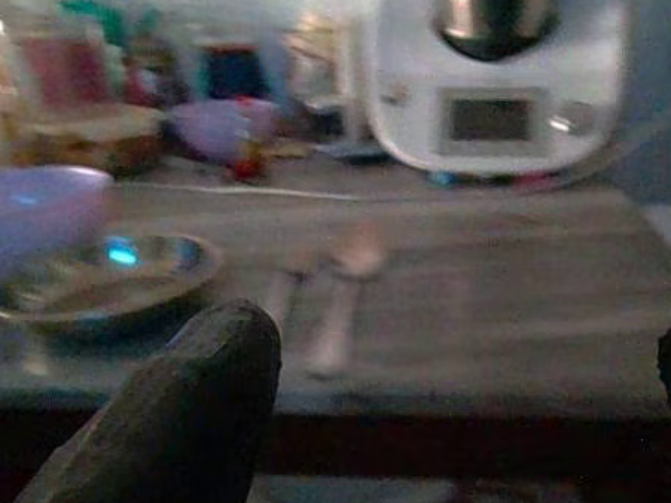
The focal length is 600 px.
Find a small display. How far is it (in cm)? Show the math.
Location: (479, 121)
Edge pixels: (451, 120), (530, 120)
Size in the image = 530 − 451 = 79 px
Real size ≈ 8.7 cm
Distance from the camera = focal length × real size / size in the image = 600 × 8.7 / 79 = 66.1 cm
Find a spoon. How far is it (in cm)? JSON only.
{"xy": [357, 256], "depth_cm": 49.3}
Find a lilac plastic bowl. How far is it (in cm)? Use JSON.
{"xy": [209, 125], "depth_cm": 75.2}
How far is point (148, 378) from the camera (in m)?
0.072
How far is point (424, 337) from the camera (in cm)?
38.1
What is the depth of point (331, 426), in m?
0.345
